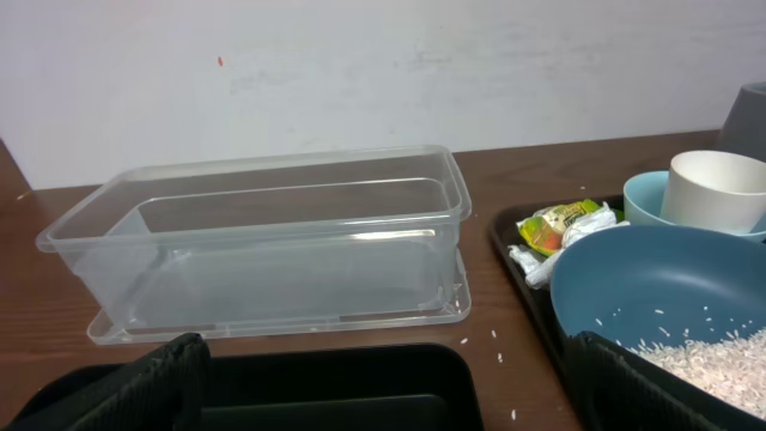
Q: Say whether the rice @ (722, 366) is left of the gripper.
1. Yes 2. No
A: 2
Q: How much more forward travel do the fingers need to be level with the rice @ (722, 366)?
1. 0.115 m 2. 0.188 m 3. 0.306 m
A: 1
Q: Using the camera on my hand, how far up or down is the rice @ (722, 366) from where I point?
1. 0.129 m up 2. 0.129 m down
A: 2
